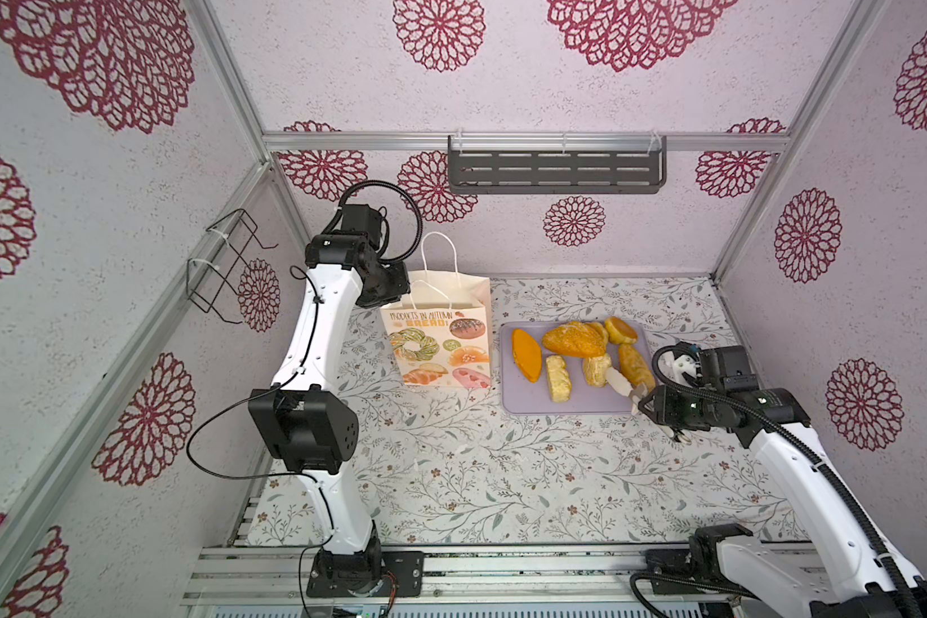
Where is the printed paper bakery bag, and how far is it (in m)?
(441, 337), 0.872 m
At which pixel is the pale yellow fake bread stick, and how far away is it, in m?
(560, 378), 0.958 m
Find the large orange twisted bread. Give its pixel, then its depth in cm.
(576, 338), 97.5 cm
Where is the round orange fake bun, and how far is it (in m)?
(619, 333), 1.039 m
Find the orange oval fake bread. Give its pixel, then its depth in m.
(527, 354), 1.018 m
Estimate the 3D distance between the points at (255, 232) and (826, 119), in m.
1.218
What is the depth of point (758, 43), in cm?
81.8
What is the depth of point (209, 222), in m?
0.804
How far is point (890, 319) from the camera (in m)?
0.734
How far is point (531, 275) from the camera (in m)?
1.272
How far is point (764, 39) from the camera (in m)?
0.808
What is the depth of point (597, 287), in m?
1.218
